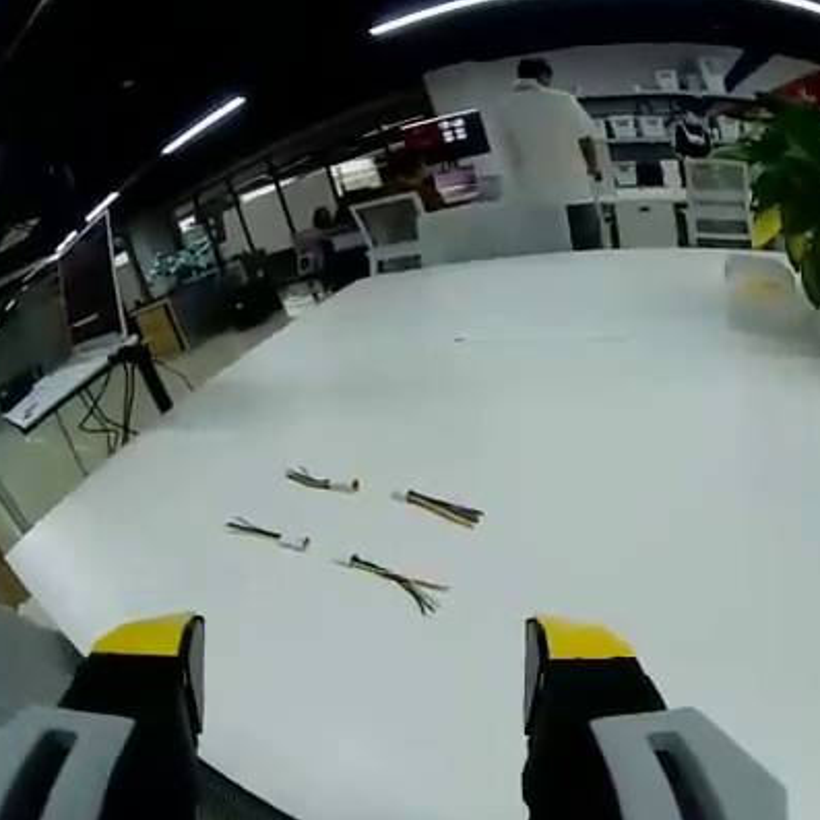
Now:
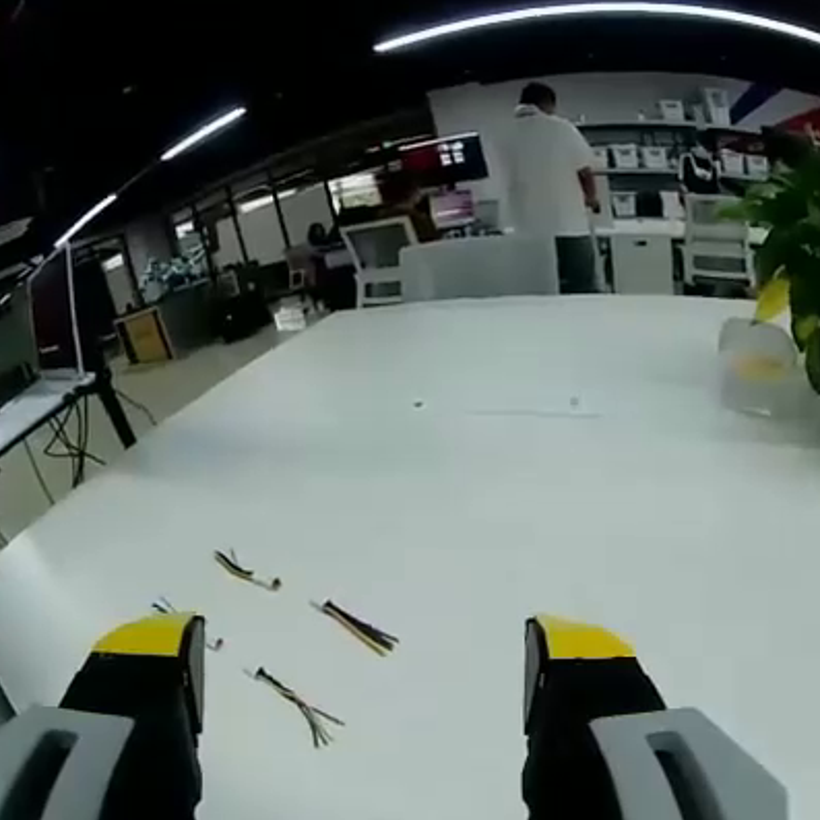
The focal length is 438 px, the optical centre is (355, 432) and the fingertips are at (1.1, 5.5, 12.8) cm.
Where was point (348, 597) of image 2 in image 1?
[425, 486]
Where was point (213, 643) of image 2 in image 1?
[299, 545]
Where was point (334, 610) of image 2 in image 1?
[417, 497]
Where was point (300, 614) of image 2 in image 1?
[383, 506]
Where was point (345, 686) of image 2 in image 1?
[442, 556]
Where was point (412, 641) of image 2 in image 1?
[493, 515]
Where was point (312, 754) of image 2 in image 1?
[419, 624]
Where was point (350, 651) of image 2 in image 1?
[439, 528]
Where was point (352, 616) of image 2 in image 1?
[435, 499]
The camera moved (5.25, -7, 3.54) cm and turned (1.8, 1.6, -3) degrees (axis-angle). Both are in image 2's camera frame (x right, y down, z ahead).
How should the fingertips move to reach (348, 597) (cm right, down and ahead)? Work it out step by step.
In image 1: (425, 486)
Lens distortion: too large to triangulate
Depth ≈ 33.2 cm
Right of the camera ≈ -0.6 cm
Down from the camera ≈ 13.2 cm
Offset = (right, down, depth) - fingertips = (-0.6, 13.2, 33.2) - (1.1, 5.5, 12.8) = (-1.7, 7.7, 20.4) cm
Between the fingers? no
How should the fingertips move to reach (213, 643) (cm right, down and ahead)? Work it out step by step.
In image 1: (299, 545)
Lens distortion: too large to triangulate
Depth ≈ 31.3 cm
Right of the camera ≈ -11.5 cm
Down from the camera ≈ 17.2 cm
Offset = (right, down, depth) - fingertips = (-11.5, 17.2, 31.3) - (1.1, 5.5, 12.8) = (-12.6, 11.7, 18.5) cm
Between the fingers? no
